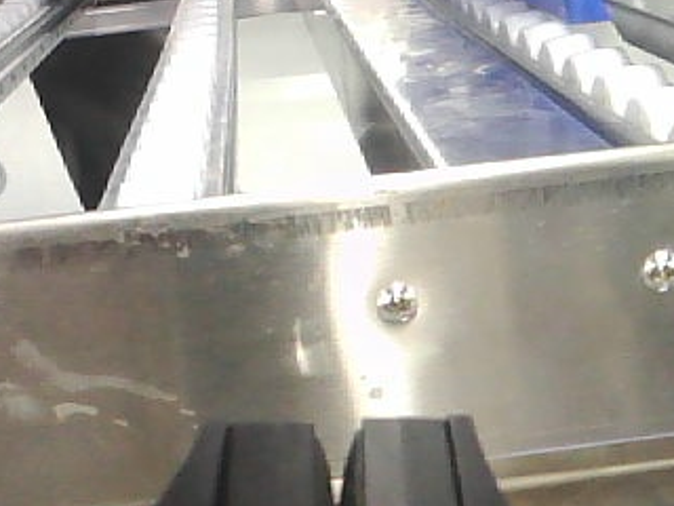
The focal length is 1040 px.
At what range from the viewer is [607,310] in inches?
8.94

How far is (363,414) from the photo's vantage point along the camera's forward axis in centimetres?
22.1

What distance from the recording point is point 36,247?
20.7 cm

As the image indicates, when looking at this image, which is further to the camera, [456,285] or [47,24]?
[47,24]

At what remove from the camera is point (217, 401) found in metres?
0.22

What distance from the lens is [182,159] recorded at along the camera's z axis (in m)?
0.34

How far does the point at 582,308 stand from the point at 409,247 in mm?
41

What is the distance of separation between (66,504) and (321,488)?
0.460 feet

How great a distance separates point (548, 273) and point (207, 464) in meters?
0.14

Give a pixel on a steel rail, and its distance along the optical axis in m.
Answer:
(361, 338), 0.221 m

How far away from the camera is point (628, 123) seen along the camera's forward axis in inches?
13.96

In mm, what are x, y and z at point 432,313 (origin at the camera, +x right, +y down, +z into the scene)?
(21, 13, 223)

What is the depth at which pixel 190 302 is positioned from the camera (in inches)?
8.48

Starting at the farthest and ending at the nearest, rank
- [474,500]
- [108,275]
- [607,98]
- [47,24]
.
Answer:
1. [47,24]
2. [607,98]
3. [108,275]
4. [474,500]

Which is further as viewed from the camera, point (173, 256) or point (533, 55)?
point (533, 55)

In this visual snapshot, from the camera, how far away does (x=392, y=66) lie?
1.491 ft

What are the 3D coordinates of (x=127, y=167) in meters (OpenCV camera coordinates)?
(-0.068, -0.028, 0.335)

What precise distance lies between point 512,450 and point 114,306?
3.62 inches
